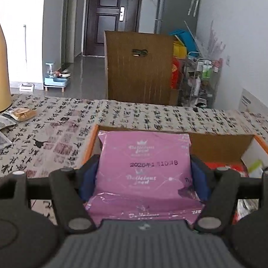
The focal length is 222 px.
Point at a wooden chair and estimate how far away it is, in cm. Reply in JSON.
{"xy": [139, 67], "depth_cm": 118.0}
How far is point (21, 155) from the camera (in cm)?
38.1
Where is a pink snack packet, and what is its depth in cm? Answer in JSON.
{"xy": [147, 168], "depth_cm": 13.1}
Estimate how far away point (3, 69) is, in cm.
51.6
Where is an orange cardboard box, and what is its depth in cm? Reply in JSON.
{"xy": [267, 151], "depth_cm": 37.2}
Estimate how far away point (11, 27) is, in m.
2.297
